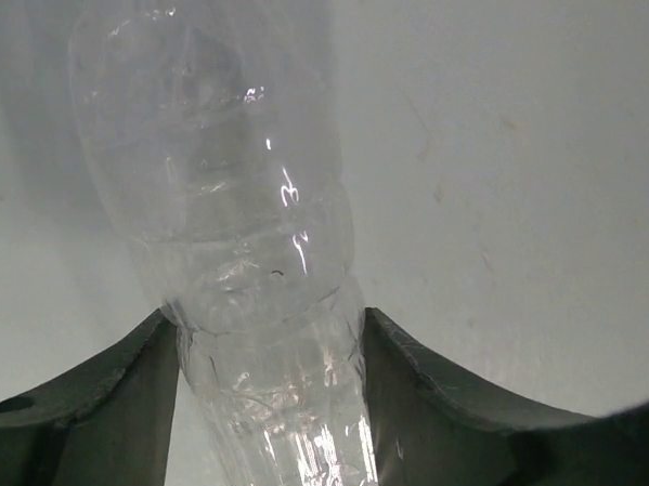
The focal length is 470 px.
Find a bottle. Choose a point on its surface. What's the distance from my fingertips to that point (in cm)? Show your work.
Where the fingertips would meet: at (275, 316), depth: about 14.9 cm
Bottle: at (200, 91), depth: about 15.0 cm
Ahead = object depth - fingertip depth = 15.0 - 14.9 = 0.1 cm
Right of the fingertips: about -2.4 cm
Down from the fingertips: about -7.3 cm
Total distance = sqrt(ahead^2 + right^2 + down^2) = sqrt(0.1^2 + (-2.4)^2 + (-7.3)^2) = 7.7 cm
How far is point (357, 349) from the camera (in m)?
0.202
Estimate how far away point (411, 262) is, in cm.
18.7
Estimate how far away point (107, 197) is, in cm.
15.4
